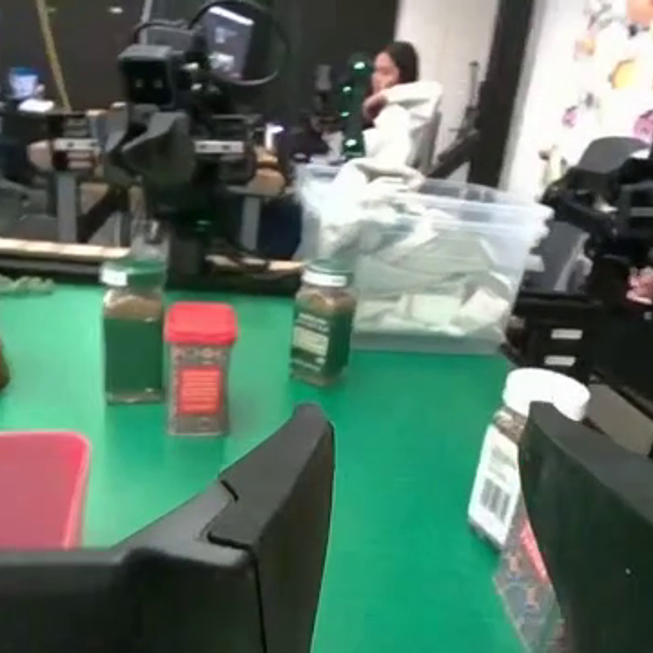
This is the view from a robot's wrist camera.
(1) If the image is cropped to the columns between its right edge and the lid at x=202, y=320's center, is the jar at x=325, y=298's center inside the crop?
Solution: Yes.
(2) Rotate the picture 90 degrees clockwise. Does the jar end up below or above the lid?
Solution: Below.
